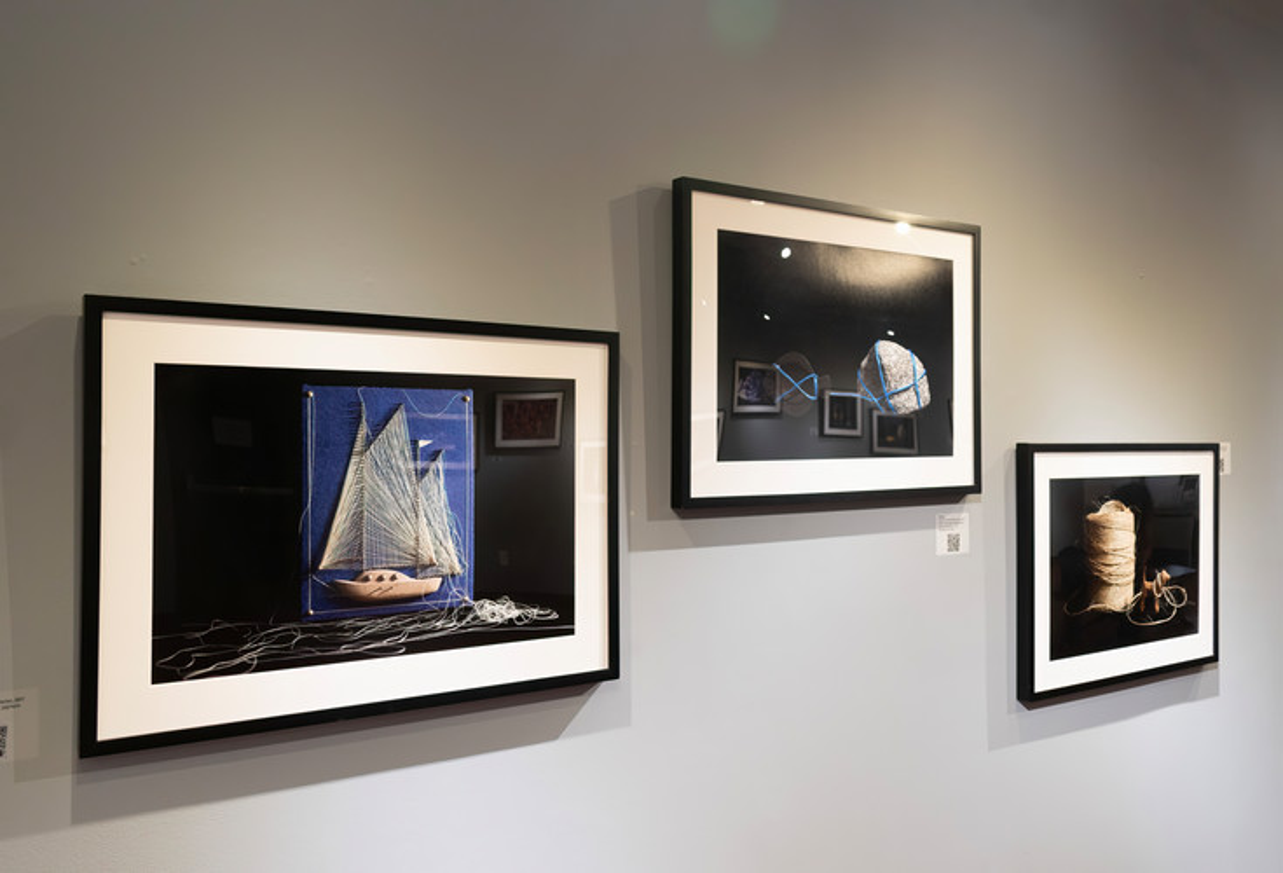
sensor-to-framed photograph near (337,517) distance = 1.40 m
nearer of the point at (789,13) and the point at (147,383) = The point at (147,383)
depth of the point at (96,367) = 1.28 m
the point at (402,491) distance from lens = 1.44 m
